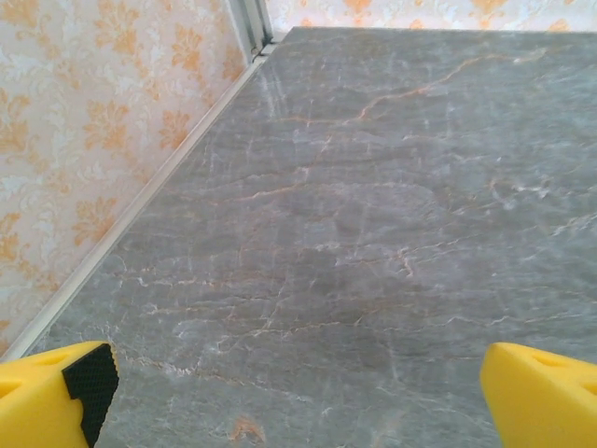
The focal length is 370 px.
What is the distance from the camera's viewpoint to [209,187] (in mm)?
325

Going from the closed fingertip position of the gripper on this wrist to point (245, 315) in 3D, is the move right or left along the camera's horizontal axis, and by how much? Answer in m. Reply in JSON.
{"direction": "left", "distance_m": 0.033}

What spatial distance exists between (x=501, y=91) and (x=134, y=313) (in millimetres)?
356

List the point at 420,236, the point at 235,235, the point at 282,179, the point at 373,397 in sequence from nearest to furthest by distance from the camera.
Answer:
the point at 373,397
the point at 420,236
the point at 235,235
the point at 282,179

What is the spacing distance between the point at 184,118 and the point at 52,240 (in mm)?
200

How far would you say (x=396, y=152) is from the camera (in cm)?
30.5

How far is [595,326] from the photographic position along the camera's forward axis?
0.20 m

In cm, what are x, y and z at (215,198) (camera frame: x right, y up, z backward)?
(-6.7, 2.3, -31.5)

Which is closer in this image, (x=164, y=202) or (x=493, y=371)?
(x=493, y=371)

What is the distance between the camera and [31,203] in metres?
0.30

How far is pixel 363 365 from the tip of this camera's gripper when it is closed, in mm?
130

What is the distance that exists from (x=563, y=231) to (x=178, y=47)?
40.5 cm

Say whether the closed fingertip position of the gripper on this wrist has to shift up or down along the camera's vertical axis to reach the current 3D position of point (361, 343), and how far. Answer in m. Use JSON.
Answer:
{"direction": "down", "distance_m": 0.036}

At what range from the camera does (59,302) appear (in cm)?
28.1

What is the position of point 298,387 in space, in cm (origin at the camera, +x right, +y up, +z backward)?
(0.3, -9.3, -20.9)

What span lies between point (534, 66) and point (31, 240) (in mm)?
475

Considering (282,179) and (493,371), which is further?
(282,179)

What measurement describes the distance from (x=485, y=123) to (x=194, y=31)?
33.2cm

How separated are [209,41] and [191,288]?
33.1 cm

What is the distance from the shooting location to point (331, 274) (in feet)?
0.81

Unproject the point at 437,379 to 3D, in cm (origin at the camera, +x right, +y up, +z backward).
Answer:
(7.7, -8.4, -19.7)

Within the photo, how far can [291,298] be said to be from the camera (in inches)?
9.59

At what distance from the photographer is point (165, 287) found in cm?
26.9

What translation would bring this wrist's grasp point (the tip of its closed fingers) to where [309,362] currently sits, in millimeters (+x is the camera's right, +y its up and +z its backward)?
(8, -47, -123)

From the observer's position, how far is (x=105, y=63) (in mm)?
338

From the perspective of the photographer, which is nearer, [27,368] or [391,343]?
[27,368]

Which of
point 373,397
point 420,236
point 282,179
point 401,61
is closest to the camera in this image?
point 373,397
